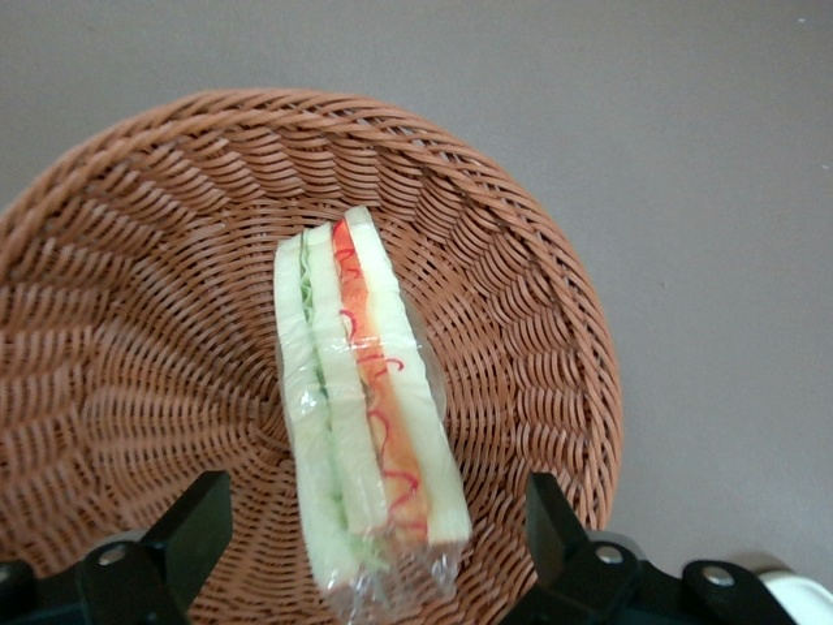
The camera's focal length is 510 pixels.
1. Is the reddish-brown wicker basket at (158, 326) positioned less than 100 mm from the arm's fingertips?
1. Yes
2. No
2. No
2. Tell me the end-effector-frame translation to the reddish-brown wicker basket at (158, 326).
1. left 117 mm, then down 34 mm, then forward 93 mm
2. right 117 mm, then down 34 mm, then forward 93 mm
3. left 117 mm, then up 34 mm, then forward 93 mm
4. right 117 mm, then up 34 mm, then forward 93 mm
3. left 117 mm, then up 34 mm, then forward 93 mm
